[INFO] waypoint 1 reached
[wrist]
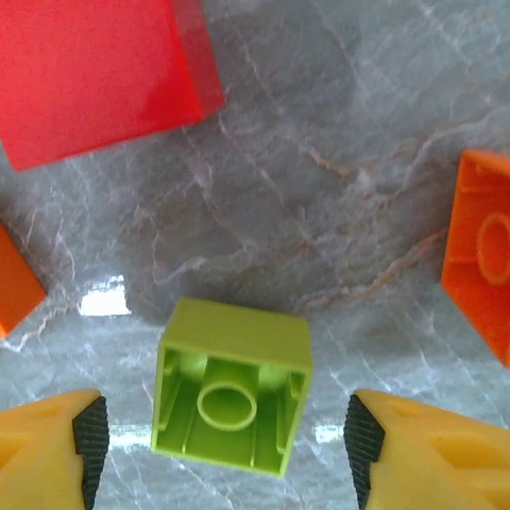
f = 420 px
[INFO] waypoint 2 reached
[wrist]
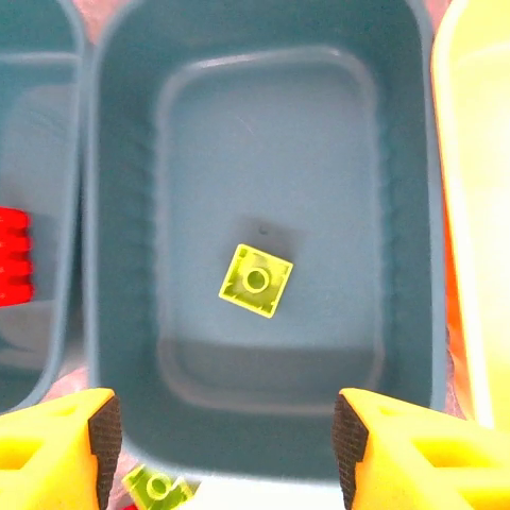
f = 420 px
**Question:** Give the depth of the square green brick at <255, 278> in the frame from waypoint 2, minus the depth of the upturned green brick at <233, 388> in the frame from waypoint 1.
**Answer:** 13.7 cm

